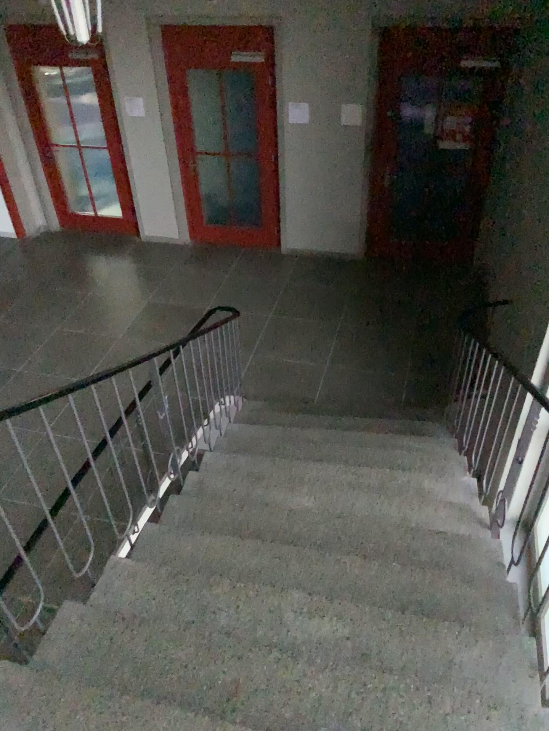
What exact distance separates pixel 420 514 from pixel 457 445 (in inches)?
44.7

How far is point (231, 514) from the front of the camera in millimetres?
2967

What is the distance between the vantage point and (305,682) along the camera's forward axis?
6.13 feet

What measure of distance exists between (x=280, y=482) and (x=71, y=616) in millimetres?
1511

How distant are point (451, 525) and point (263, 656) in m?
1.36

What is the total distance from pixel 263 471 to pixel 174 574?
1192 mm

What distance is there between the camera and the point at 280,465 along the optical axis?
11.9ft

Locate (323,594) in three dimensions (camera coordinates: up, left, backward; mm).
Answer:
(-910, -192, -2330)

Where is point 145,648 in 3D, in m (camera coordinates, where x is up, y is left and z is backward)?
(-0.95, 0.42, -1.97)

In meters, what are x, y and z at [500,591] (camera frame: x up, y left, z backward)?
(-0.94, -0.92, -2.44)

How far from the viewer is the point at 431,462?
379 centimetres

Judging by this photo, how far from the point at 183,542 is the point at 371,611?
0.88m

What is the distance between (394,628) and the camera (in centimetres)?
215

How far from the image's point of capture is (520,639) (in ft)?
7.19

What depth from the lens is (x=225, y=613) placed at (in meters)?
2.19

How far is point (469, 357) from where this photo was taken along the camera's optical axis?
427 centimetres

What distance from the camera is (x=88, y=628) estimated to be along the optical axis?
202cm
